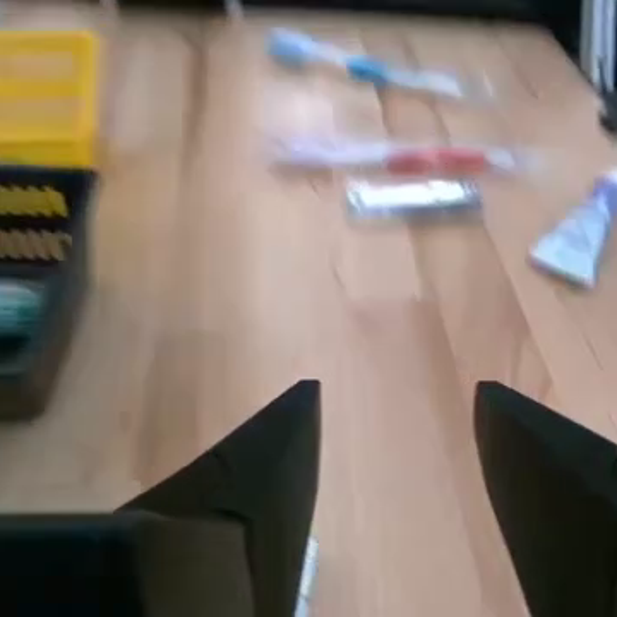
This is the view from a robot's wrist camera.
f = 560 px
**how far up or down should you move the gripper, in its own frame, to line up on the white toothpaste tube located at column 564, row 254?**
0.8 inches down

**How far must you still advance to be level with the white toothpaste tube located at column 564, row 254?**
roughly 8.5 inches

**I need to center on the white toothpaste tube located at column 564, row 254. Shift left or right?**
right

